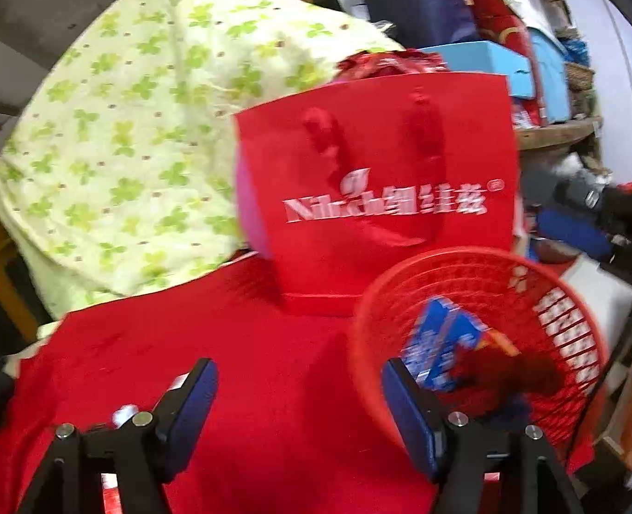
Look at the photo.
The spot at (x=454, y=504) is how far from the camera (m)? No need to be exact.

0.04m.

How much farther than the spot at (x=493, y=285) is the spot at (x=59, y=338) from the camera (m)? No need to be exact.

0.21m.

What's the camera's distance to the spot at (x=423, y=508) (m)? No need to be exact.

0.17m.

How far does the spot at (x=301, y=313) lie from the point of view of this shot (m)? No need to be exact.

0.46m.

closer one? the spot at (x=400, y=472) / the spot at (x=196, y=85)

The spot at (x=400, y=472).

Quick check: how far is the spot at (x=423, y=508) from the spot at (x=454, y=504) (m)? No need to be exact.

0.23m.

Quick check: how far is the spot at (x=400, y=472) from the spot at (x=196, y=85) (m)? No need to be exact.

0.94m.

